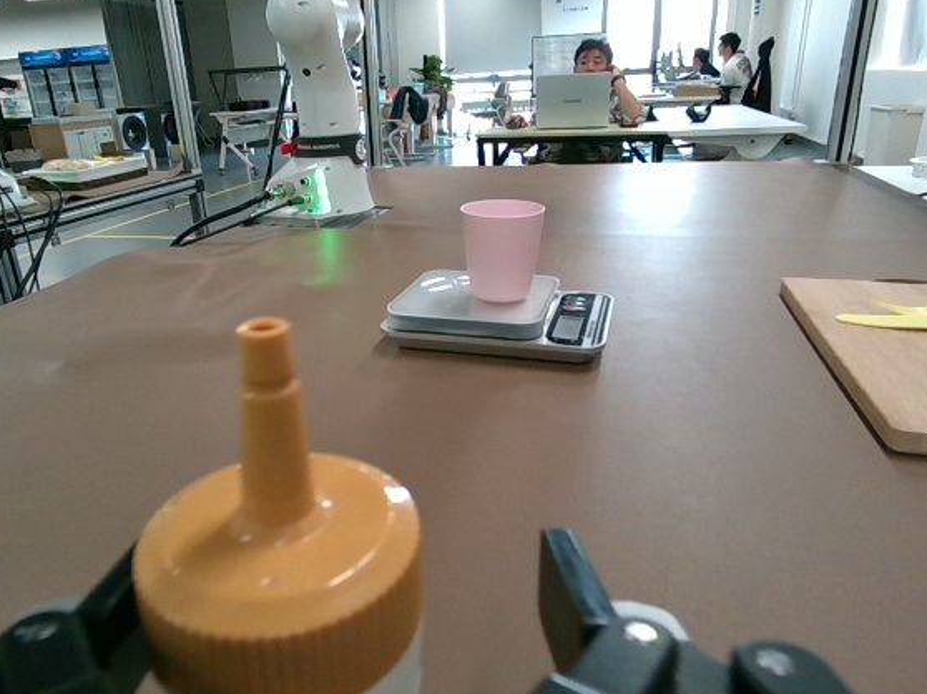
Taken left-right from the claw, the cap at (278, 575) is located 0.012 metres to the left.
